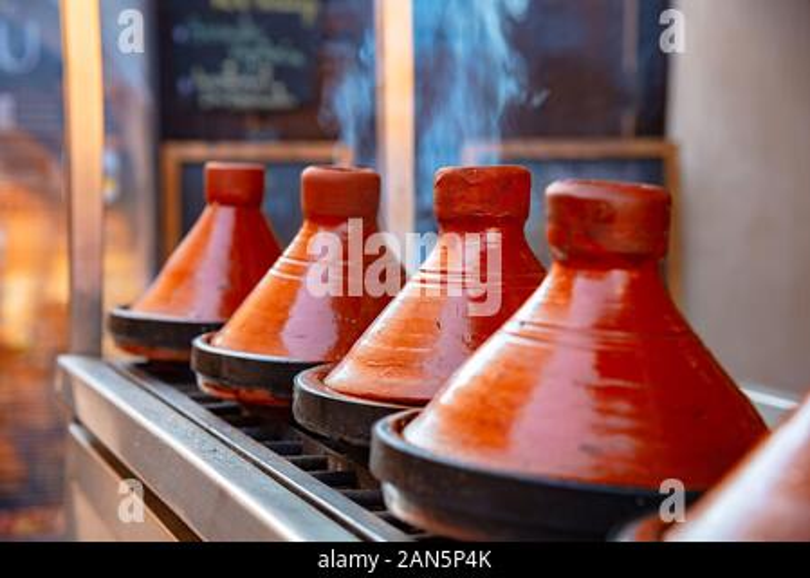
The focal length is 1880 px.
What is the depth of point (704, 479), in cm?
126.6
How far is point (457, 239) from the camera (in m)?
1.558
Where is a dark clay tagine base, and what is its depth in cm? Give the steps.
Pixel: (493, 495)
Endpoints: (374, 474), (691, 499)
Apparent size = √((691 - 374)² + (499 - 474)²) = 318 px
Physical size ≈ 21.1 cm
Distance = focal length · physical size / apparent size = 1880 · 21.1 / 318 = 124.7 cm
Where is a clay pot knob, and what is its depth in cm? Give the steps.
Pixel: (607, 219)
Endpoints: (549, 217), (668, 221)
Apparent size = √((668 - 549)² + (221 - 217)²) = 119 px
Physical size ≈ 8.3 cm
Distance = focal length · physical size / apparent size = 1880 · 8.3 / 119 = 131.1 cm
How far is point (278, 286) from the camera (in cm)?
176.5
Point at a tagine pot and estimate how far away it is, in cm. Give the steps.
Pixel: (574, 394)
Endpoints: (455, 535), (668, 195)
Apparent size = √((668 - 455)² + (535 - 195)²) = 401 px
Physical size ≈ 27.6 cm
Distance = focal length · physical size / apparent size = 1880 · 27.6 / 401 = 129.4 cm
